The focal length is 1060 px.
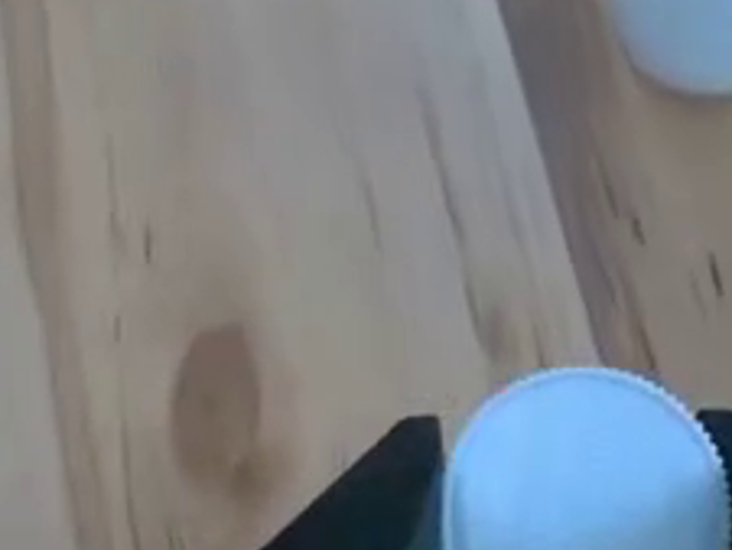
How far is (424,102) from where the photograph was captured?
190 mm

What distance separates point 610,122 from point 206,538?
9.9 centimetres

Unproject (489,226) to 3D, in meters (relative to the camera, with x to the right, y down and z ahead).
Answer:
(0.022, -0.008, 0.180)

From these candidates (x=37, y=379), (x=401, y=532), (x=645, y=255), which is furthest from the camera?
(x=37, y=379)

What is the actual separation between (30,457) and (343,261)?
0.066 metres

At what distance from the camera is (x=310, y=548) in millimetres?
76

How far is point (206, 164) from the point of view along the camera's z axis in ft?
0.655

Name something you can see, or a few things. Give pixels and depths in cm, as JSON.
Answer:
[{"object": "white cap", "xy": [583, 515], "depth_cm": 8.9}]

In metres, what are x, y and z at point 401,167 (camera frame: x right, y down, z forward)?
(0.007, -0.019, 0.188)

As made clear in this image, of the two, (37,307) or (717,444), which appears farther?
(37,307)

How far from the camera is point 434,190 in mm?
185

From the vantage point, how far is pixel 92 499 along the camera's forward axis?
0.620ft

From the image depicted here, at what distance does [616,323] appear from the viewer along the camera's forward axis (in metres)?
0.170

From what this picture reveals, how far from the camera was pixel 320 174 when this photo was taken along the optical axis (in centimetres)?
19.2

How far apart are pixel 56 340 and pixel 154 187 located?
3.3 centimetres

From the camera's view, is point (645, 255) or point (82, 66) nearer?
point (645, 255)

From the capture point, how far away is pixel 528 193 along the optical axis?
18.0cm

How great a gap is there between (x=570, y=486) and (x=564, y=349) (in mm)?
83
